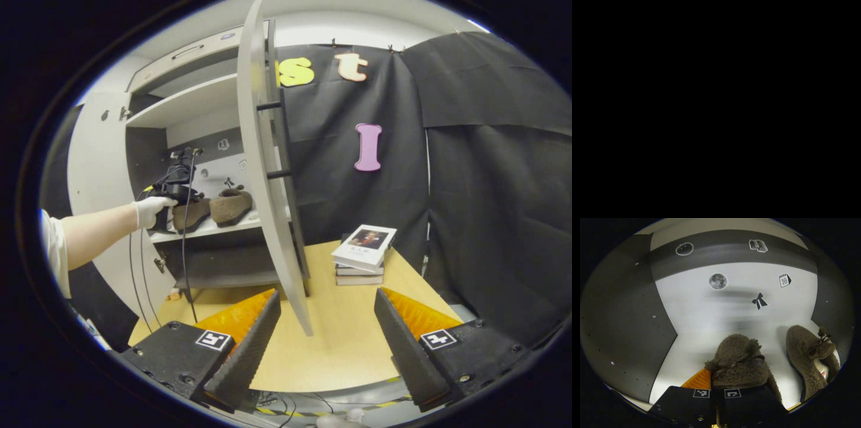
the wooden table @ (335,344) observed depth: 0.36 m
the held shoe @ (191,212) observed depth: 0.48 m
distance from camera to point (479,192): 0.49 m
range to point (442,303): 0.34 m
